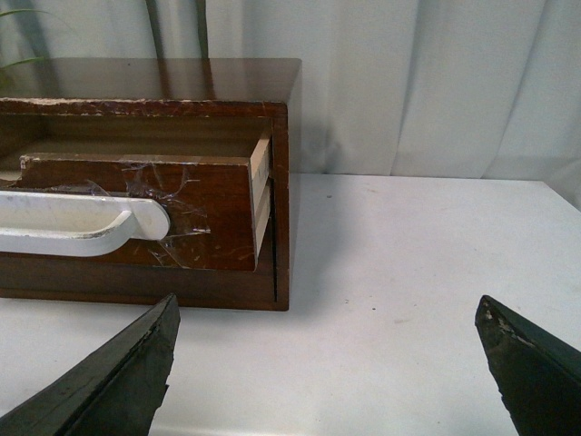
Q1. How far does the arm still need to advance before the fingertips are even with the pulled-out drawer @ (x=201, y=213)?
A1. 11.6 cm

Q2. To center the gripper on the pulled-out drawer @ (x=201, y=213), go left or right?
A2. left

